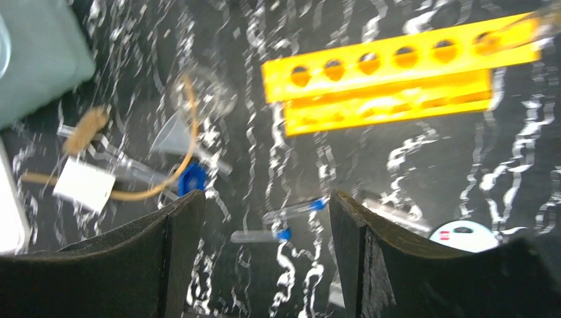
<question>At what distance from the camera does the spot at pixel 235,144 appear?</question>
<answer>39.5cm</answer>
<question>The spot at pixel 458,40 or the spot at pixel 103,91: which one is nearer the camera?</question>
<answer>the spot at pixel 458,40</answer>
<question>Assess if the spot at pixel 270,59 is at a larger distance from the camera than the spot at pixel 39,212. Reply YES or NO.</question>
<answer>NO</answer>
<question>Which is nearer in depth, the spot at pixel 398,285 or the spot at pixel 112,126?</question>
<answer>the spot at pixel 398,285</answer>
